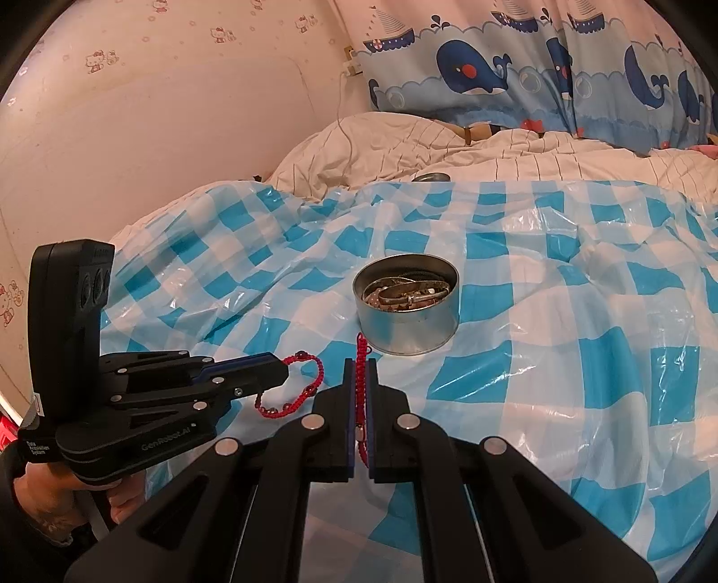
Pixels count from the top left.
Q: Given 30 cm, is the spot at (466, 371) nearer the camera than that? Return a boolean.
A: True
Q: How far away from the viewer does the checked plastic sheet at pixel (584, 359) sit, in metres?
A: 0.140 m.
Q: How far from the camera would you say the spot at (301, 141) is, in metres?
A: 1.036 m.
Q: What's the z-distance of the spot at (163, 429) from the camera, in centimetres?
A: 8.3 cm.
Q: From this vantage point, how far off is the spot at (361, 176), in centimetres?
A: 78.7 cm.
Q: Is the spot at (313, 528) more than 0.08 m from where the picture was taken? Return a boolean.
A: True
